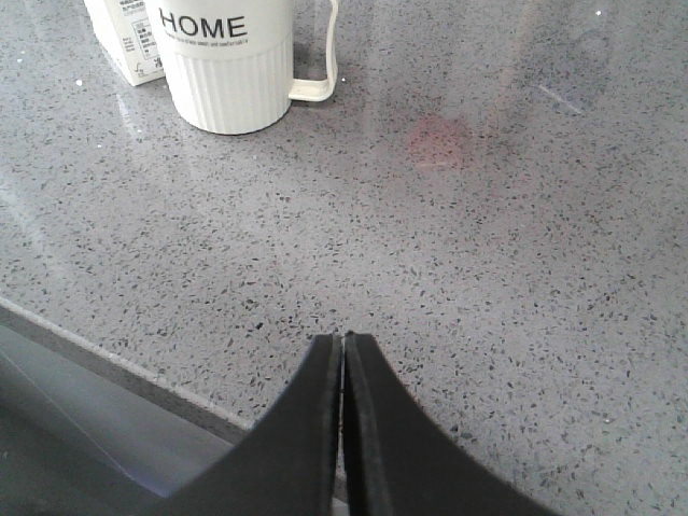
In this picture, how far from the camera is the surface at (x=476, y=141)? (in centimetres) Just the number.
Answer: 32.9
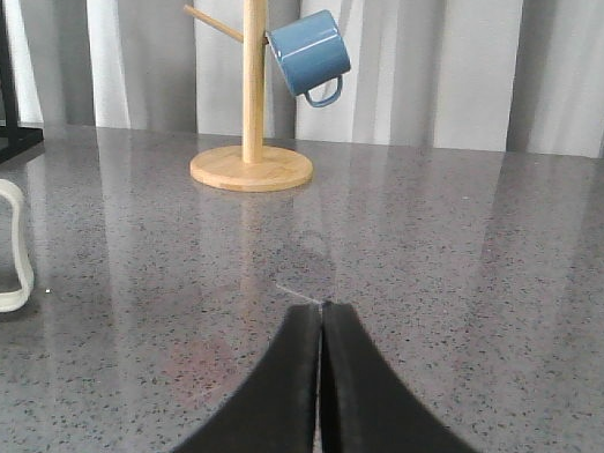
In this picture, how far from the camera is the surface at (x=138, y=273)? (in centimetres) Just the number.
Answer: 39.8
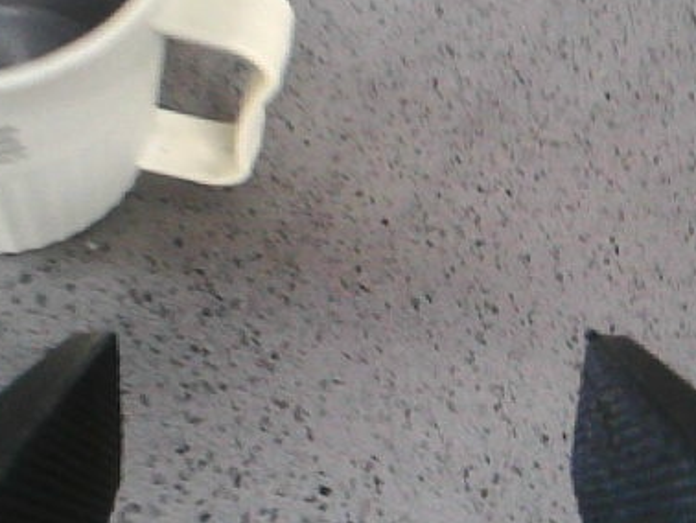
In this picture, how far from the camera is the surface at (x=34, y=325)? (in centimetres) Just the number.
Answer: 23.3
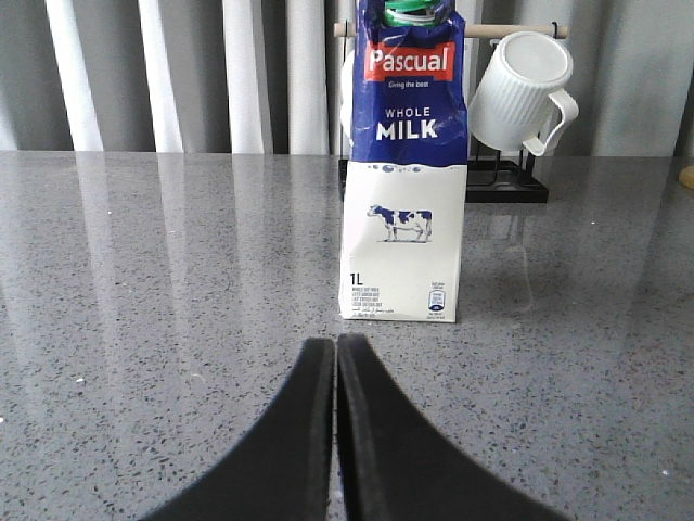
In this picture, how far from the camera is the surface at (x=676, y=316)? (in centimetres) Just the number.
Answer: 36.3
